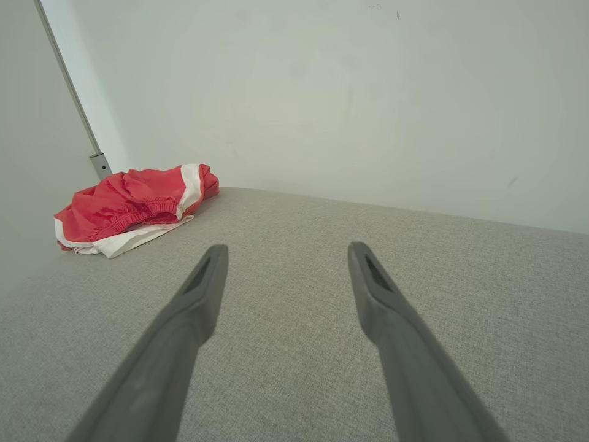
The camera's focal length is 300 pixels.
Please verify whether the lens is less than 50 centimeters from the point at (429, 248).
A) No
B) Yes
B
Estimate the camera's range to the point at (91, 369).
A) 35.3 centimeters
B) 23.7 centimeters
B
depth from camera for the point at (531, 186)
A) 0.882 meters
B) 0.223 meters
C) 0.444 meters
C
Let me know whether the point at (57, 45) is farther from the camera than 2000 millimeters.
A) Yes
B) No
B
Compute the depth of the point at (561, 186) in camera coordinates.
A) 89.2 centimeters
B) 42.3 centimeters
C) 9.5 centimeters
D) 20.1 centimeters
B
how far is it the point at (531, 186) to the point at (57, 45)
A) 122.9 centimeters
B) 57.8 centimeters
A
